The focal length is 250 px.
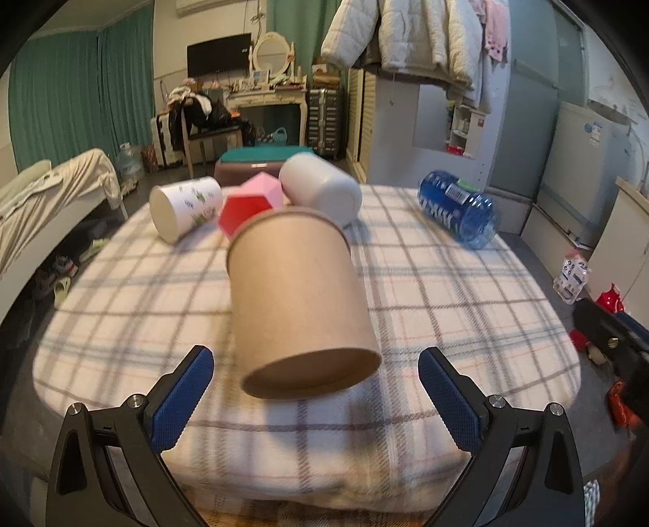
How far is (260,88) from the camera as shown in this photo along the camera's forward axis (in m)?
1.769

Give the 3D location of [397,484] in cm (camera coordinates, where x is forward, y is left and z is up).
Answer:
(9.7, -4.6, -11.4)

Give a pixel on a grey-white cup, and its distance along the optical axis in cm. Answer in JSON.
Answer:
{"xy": [320, 188], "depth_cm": 24.3}

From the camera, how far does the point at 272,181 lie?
0.932ft

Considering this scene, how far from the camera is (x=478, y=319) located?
0.186 m

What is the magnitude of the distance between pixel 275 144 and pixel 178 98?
33.43 inches

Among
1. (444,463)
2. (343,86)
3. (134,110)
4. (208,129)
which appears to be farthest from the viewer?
(134,110)

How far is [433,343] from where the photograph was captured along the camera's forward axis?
0.170 meters

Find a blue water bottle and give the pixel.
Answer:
(458, 206)

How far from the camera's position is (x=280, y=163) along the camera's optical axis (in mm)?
658

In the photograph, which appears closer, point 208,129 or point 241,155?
point 241,155

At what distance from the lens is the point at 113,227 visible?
1.320 metres

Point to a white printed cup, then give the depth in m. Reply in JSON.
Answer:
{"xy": [185, 206], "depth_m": 0.246}

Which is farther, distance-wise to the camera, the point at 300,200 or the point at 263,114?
the point at 263,114

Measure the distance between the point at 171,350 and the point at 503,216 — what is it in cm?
180.2

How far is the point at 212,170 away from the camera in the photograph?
79.14 inches

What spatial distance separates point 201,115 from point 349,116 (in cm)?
127.9

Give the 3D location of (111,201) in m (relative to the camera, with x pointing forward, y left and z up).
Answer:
(1.177, 1.339, 0.504)

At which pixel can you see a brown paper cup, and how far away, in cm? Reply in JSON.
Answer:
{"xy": [299, 300], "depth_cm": 11.2}

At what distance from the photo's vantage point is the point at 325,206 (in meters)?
0.253

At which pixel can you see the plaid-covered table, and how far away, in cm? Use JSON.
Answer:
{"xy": [467, 324], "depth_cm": 18.3}

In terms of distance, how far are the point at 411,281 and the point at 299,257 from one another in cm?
13.6
